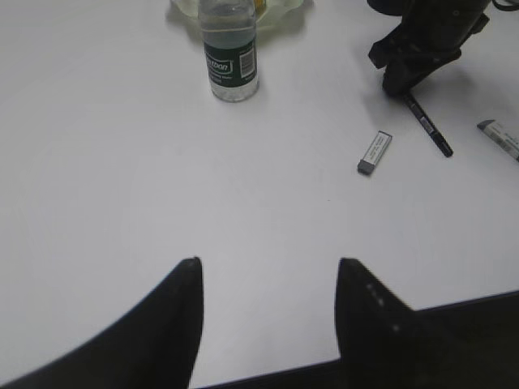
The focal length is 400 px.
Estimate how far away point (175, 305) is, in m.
0.090
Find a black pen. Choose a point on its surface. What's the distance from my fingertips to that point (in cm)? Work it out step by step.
Where the fingertips would meet: pixel (267, 285), depth: about 12.0 cm
Black pen: pixel (411, 103), depth: about 46.2 cm
Ahead = object depth - fingertip depth = 46.2 - 12.0 = 34.2 cm
Right of the fingertips: about 17.2 cm
Down from the fingertips: about -12.0 cm
Total distance = sqrt(ahead^2 + right^2 + down^2) = sqrt(34.2^2 + 17.2^2 + (-12.0)^2) = 40.1 cm
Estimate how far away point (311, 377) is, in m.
0.309
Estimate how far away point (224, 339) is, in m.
0.326
